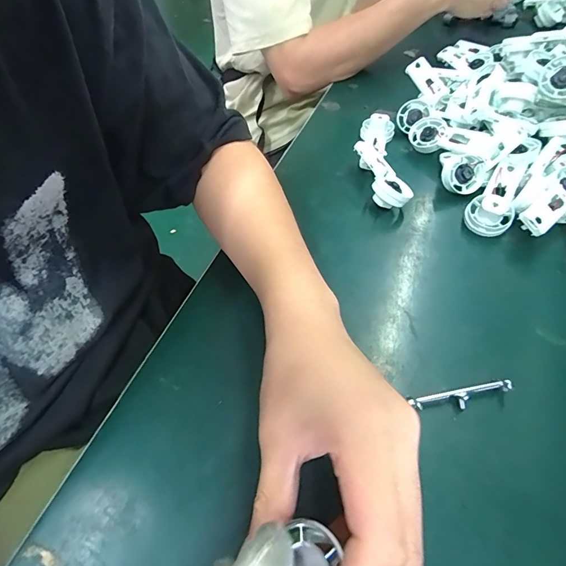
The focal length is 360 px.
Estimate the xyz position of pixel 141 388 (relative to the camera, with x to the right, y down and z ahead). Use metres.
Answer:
(-0.109, 0.079, 0.280)

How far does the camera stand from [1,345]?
28.7 centimetres

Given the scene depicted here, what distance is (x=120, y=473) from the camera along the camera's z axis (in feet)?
0.818

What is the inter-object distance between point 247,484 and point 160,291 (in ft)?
0.830

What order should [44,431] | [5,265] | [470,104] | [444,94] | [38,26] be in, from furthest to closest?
[444,94] → [470,104] → [44,431] → [5,265] → [38,26]

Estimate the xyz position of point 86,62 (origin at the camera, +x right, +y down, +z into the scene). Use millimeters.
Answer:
(-122, -137, 208)

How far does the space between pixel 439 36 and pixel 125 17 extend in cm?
69.5

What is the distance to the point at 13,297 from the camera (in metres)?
0.290

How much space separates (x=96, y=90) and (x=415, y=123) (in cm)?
36.8

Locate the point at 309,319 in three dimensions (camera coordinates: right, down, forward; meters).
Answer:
(0.015, 0.020, 0.217)

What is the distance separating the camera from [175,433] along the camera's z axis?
263mm

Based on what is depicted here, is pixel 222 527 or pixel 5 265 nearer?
pixel 222 527

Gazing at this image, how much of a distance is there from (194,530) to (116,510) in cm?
5.2

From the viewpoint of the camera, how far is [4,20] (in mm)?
170

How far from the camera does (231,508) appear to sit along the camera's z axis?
0.239 metres

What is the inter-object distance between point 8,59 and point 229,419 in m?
0.260

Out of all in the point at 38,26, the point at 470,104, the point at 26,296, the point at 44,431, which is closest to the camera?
the point at 38,26

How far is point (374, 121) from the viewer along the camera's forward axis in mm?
449

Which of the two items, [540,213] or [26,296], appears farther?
[540,213]

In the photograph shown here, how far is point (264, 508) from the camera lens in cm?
18.2

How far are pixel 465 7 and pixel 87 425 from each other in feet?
2.442

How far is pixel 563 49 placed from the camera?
40.6 centimetres

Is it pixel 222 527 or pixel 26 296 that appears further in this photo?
pixel 26 296
